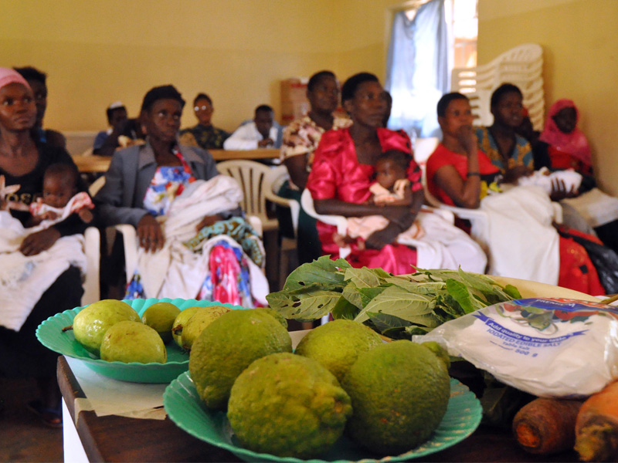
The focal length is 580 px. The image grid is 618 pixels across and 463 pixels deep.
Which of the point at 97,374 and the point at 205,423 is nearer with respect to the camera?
the point at 205,423

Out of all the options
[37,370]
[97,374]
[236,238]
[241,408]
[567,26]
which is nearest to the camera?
[241,408]

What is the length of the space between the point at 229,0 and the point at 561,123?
5.17 m

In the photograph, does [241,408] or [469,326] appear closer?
[241,408]

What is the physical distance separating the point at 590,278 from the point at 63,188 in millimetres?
2505

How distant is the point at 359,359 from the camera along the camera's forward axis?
1.86 ft

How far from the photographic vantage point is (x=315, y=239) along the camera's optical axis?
2.91m

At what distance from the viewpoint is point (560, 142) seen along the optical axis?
4139 millimetres

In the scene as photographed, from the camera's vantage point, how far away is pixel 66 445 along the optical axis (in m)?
0.89

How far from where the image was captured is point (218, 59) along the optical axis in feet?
25.5

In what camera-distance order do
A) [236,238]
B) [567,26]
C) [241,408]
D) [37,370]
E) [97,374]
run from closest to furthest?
[241,408]
[97,374]
[37,370]
[236,238]
[567,26]

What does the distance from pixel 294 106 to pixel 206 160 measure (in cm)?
520

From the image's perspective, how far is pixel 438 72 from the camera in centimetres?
692

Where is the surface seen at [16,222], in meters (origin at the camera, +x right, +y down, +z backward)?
(-1.15, -0.04, -2.25)

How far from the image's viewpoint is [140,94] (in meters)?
7.26

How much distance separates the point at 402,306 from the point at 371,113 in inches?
88.1

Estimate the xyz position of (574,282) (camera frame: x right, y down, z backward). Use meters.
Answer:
(1.32, 0.25, -2.88)

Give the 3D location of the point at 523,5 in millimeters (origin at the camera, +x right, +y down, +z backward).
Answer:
(1843, -1944, -4991)

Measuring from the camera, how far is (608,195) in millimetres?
4173

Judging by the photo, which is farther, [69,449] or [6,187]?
[6,187]

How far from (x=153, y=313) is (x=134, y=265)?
175 cm

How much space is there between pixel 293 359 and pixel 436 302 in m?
0.31

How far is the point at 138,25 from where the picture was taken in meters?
7.18
